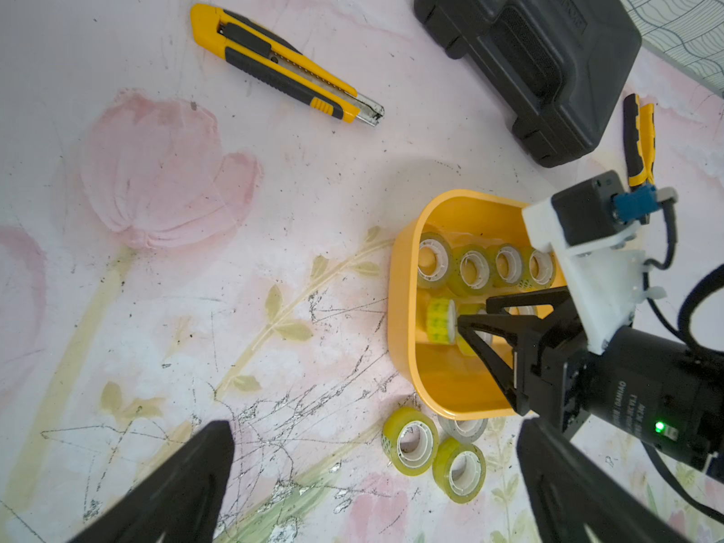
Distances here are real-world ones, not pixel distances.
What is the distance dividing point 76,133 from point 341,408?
0.860 feet

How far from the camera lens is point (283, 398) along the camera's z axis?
0.242m

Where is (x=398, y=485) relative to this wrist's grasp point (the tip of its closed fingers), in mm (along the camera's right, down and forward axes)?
(28, 126, 172)

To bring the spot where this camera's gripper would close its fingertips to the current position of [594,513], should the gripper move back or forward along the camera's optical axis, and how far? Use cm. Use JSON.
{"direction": "back", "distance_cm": 3.2}

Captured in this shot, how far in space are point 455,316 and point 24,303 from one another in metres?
0.314

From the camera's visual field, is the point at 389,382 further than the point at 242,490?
Yes

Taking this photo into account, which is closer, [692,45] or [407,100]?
[407,100]

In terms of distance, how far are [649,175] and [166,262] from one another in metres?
0.569

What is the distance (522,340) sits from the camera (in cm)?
20.8

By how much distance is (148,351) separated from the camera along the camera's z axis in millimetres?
216

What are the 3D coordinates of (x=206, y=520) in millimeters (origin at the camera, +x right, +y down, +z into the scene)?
(-42, 63, 85)

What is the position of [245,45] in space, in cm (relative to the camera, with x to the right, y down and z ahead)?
(-8.7, -15.9, 23.0)

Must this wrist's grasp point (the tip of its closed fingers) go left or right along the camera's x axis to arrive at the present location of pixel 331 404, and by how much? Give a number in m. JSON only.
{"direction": "left", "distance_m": 0.029}

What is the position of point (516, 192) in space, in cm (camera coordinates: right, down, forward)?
(17.6, -8.4, 33.5)

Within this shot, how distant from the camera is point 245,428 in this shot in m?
0.232

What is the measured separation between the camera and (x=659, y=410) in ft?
0.509

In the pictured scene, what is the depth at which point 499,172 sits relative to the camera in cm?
32.7

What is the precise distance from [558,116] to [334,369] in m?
0.308

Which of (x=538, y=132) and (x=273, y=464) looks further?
(x=538, y=132)

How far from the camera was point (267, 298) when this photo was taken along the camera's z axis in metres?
0.242

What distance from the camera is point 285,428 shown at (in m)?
0.241

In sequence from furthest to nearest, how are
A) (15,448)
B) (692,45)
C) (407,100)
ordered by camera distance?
(692,45) > (407,100) > (15,448)

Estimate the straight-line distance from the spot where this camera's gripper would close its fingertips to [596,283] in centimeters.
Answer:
16.1

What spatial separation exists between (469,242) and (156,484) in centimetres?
28.8

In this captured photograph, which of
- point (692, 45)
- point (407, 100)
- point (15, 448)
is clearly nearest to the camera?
point (15, 448)

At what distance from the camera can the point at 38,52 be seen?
8.07 inches

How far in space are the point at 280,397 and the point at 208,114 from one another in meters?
0.211
